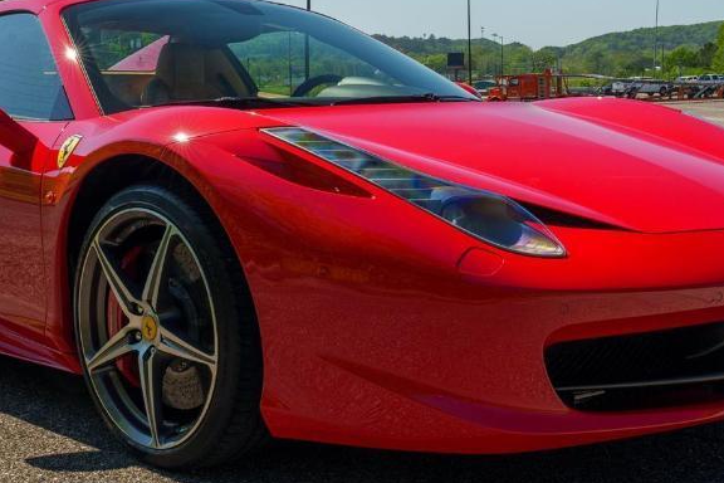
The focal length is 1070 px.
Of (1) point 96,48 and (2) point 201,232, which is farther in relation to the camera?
(1) point 96,48

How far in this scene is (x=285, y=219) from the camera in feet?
7.19

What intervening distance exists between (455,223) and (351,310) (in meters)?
0.27

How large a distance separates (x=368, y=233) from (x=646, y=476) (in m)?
0.88

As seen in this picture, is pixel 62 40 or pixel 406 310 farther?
pixel 62 40

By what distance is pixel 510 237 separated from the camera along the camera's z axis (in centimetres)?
208

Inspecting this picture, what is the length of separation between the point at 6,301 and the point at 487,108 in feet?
4.73

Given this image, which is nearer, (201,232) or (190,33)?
(201,232)

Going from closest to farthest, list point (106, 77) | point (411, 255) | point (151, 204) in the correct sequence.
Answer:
1. point (411, 255)
2. point (151, 204)
3. point (106, 77)

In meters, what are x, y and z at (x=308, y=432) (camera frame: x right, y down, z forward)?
(-0.11, 0.40, 2.27)

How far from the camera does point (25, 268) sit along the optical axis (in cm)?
282

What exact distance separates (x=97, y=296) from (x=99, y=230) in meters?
0.18

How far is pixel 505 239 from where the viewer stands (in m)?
2.07

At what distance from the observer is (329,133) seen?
2.41 meters

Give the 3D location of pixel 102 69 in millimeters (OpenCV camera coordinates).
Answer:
(-732, -484, 2963)

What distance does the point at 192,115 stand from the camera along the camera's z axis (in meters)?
2.50

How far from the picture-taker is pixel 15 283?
9.42 feet

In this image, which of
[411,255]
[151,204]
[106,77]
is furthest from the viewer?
[106,77]

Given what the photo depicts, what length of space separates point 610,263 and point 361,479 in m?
0.78

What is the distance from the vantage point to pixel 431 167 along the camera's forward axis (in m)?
2.25

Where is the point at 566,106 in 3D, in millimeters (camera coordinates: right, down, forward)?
(643, -427, 3399)

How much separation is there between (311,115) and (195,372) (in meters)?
0.70

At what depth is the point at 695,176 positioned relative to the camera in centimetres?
257
